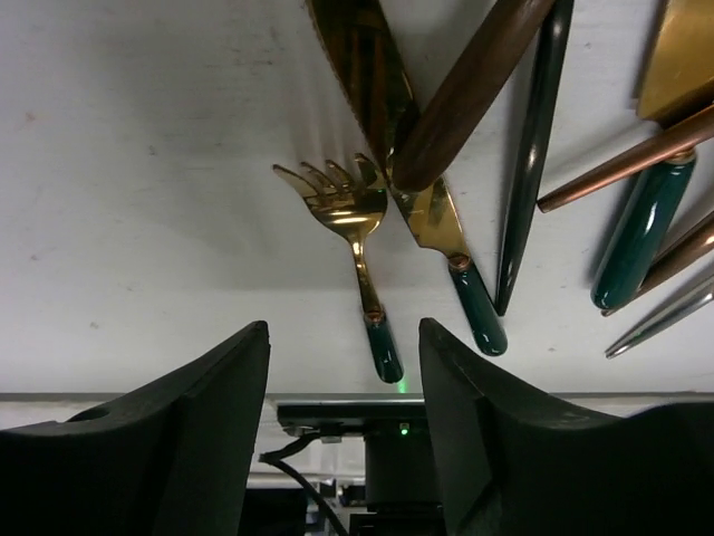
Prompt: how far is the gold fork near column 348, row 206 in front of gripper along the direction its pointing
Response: Looks like 0.7in.

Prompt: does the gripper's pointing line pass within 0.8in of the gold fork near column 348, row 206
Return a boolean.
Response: False

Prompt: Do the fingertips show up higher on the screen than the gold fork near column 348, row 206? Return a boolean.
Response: False.

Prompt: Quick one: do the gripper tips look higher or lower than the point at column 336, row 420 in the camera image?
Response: The gripper tips are higher in the camera image.

